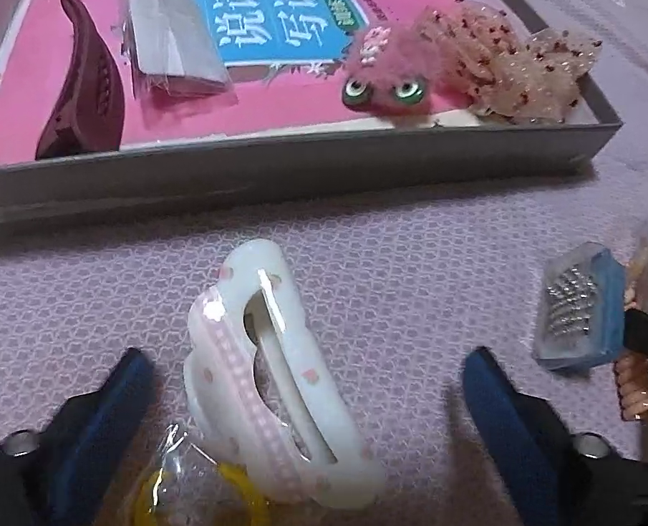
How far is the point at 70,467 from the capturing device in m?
0.065

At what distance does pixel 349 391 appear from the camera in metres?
0.132

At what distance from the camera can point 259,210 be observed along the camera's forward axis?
15.0cm

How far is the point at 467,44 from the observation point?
188 mm

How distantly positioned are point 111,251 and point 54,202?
0.083 ft

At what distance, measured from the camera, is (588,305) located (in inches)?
5.55

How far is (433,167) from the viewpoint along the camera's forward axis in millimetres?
159

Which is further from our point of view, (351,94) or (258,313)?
(351,94)

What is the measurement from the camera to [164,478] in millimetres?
108

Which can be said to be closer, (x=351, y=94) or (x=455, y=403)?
(x=455, y=403)

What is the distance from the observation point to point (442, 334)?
147mm

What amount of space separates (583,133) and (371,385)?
0.144 meters

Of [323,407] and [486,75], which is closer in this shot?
[323,407]

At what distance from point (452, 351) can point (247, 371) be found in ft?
0.244

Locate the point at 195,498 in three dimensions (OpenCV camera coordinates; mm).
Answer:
(-35, 67, 108)

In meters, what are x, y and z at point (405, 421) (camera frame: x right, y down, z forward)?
(0.026, 0.050, 0.132)

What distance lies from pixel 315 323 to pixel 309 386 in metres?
0.034

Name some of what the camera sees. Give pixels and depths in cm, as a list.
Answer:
- sheer speckled scrunchie (512,60): 17.6 cm
- shallow grey tray (233,192): 13.9 cm
